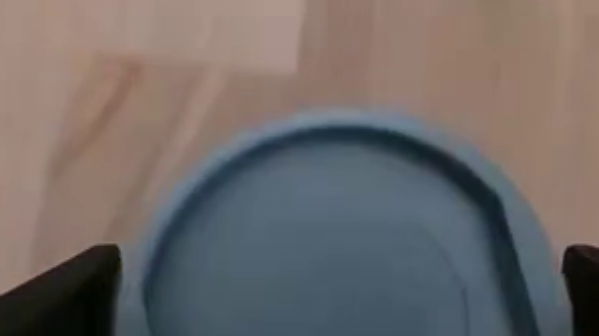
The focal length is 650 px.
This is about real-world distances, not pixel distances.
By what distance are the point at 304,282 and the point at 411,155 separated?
25 millimetres

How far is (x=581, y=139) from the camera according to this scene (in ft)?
0.430

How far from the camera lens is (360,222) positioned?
98mm

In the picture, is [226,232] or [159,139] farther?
[159,139]

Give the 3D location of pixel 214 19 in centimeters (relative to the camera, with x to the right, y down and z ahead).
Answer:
(-1.7, -3.0, 13.3)

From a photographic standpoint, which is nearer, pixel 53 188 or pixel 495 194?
pixel 495 194

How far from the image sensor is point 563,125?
132 millimetres

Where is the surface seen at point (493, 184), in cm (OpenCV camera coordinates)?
(2.8, 0.2, 9.5)

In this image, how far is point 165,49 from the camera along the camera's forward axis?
13.1 centimetres

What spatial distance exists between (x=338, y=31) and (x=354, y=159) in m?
0.044

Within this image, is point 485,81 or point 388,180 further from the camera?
point 485,81

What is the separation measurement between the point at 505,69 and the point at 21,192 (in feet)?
0.326

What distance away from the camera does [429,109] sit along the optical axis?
131mm

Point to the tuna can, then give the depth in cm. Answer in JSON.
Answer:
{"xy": [336, 318], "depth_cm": 9.6}

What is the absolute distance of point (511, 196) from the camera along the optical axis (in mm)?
94

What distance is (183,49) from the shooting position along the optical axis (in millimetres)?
131

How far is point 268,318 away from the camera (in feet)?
0.313
